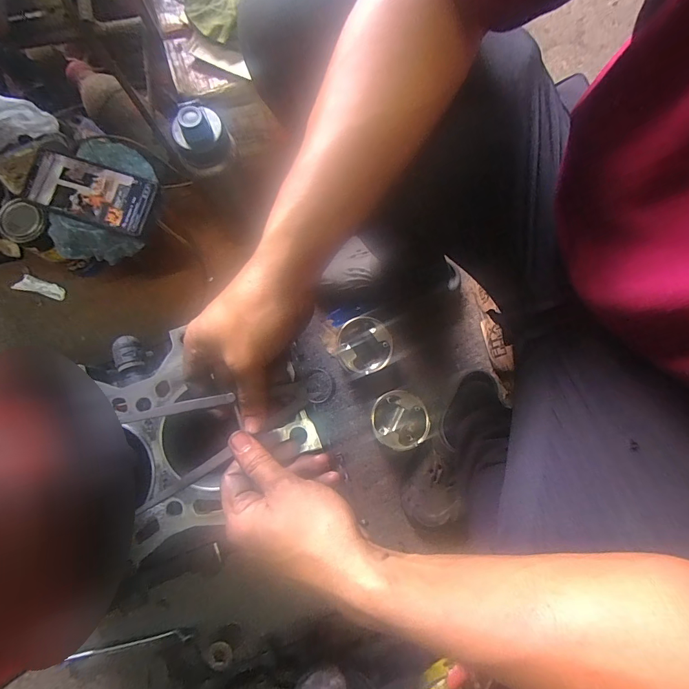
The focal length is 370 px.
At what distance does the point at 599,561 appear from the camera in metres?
0.223

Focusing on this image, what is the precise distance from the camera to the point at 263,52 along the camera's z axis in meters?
0.332

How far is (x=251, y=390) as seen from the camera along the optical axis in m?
0.271

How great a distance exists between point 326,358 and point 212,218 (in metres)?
0.348

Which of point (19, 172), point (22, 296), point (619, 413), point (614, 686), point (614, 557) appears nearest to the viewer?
point (614, 686)

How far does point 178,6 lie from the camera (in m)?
0.592

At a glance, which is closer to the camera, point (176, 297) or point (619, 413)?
point (619, 413)

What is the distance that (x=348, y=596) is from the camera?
213mm

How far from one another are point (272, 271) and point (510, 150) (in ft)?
0.882

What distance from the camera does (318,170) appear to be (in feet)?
0.825

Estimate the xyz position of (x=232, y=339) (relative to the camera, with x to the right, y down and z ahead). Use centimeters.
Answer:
(-7.8, -0.3, 25.6)

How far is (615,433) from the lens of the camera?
0.301m

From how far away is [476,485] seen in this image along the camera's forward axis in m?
0.426

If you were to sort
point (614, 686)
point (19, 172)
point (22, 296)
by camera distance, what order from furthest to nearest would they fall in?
point (22, 296) → point (19, 172) → point (614, 686)

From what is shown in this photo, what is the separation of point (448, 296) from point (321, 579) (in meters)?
0.547

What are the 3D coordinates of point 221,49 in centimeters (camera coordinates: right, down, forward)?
(-18.7, -44.8, 56.0)

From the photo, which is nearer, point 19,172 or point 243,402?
point 243,402

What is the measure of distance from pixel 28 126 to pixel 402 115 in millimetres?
691

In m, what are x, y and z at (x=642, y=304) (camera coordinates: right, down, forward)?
(0.195, -0.027, 0.242)

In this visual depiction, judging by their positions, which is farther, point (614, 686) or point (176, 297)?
point (176, 297)

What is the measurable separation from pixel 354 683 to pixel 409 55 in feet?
2.189

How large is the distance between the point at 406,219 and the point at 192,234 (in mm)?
451

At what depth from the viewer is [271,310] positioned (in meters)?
0.254
